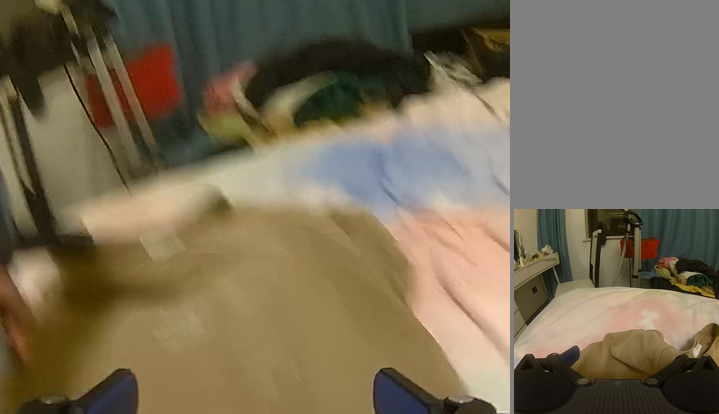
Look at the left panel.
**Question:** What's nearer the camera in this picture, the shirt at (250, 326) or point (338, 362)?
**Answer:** Point (338, 362).

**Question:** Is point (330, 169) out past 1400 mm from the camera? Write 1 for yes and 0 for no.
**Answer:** 0

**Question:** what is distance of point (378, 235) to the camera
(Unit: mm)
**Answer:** 477 mm.

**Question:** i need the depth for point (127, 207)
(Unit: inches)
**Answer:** 30.5 in.

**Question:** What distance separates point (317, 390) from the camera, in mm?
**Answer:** 339 mm.

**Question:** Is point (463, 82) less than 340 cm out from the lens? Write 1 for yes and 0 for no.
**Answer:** 1

